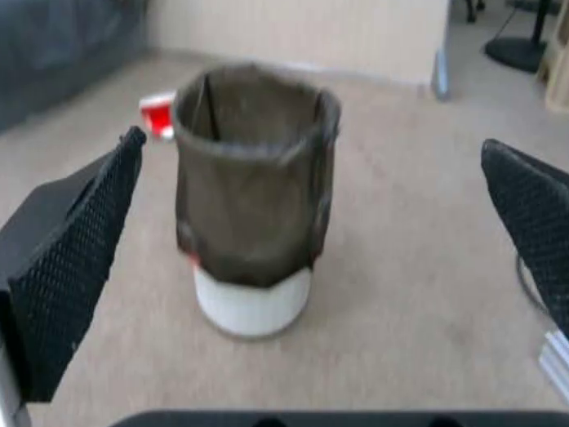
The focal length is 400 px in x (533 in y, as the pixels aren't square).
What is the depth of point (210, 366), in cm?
56.3
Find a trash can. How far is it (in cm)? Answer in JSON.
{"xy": [254, 128], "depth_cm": 72.6}
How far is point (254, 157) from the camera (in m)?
0.481
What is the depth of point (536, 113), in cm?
137.4
